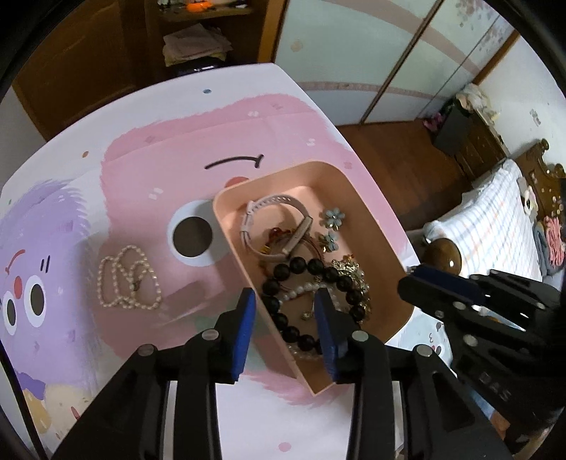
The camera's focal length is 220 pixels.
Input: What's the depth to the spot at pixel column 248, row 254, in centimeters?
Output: Approximately 20.2 cm.
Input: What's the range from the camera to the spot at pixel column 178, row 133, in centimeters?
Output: Somewhere near 23.7 cm.
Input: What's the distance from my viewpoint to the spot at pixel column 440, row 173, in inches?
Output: Close to 54.6 in.
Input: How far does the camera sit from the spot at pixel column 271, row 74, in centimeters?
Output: I'd say 31.5 cm.
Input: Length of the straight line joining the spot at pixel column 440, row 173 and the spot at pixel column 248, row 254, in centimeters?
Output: Best guess: 187.5 cm.
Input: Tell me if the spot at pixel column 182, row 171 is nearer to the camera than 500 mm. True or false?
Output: True.
